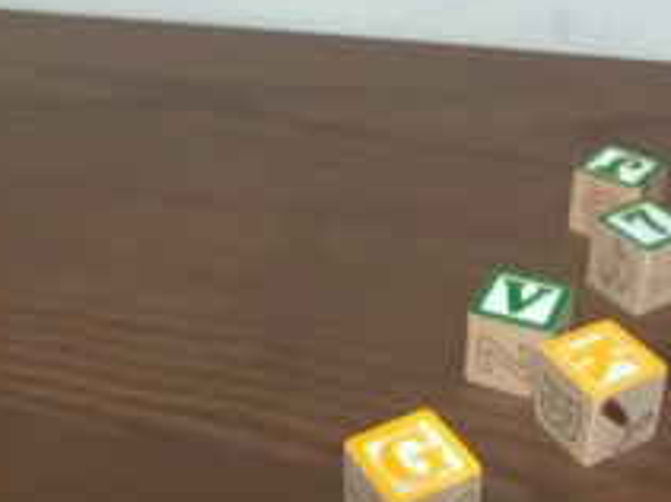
Input: What's the depth of point <128, 411> in this frame? [cm] A rough figure will do. Reply in plain English.
Output: About 36 centimetres from the camera.
Input: Find the distance between point <647, 109> and point <74, 122>. [cm] A rough figure will do. Reply in plain English.
Output: I get 30 centimetres.
Input: Give the depth of point <278, 386> relative to the camera. [cm] A rough figure will do. Reply in plain English.
Output: Somewhere near 37 centimetres.
Input: Point <74, 122> is how far from the camera? [cm] A rough figure will do. Reply in plain English.
Output: Close to 55 centimetres.
Input: Give the depth of point <68, 192> relative to the camera. [cm] A rough figure will do. Reply in plain English.
Output: Depth: 49 centimetres.
Input: please estimate depth for point <389, 236>
[cm] A rough figure will do. Reply in plain English.
Output: 45 centimetres or so.
Input: Could you tell me how far apart point <128, 411> and point <535, 109> really are? [cm] A rough figure will do. Reply in plain English.
Output: They're about 29 centimetres apart.
